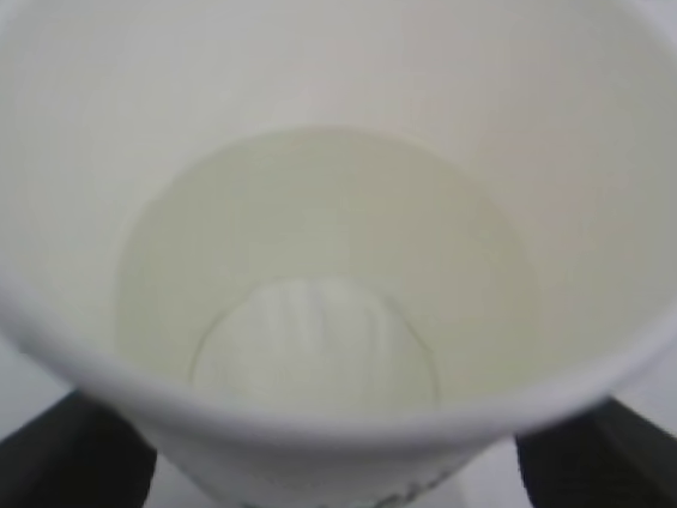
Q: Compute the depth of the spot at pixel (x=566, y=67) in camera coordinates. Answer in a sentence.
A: Looking through the camera, the spot at pixel (x=566, y=67) is about 9.3 cm away.
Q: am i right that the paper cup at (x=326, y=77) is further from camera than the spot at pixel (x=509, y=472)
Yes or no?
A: No
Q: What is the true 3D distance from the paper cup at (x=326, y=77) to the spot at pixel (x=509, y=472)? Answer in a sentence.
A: Measured in 3D, the distance from the paper cup at (x=326, y=77) to the spot at pixel (x=509, y=472) is 11.0 cm.
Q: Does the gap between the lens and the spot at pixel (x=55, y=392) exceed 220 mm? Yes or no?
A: No
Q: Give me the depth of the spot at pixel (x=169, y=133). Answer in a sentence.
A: The spot at pixel (x=169, y=133) appears at a camera distance of 10.6 cm.
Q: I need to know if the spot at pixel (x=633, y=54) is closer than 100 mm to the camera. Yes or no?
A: Yes
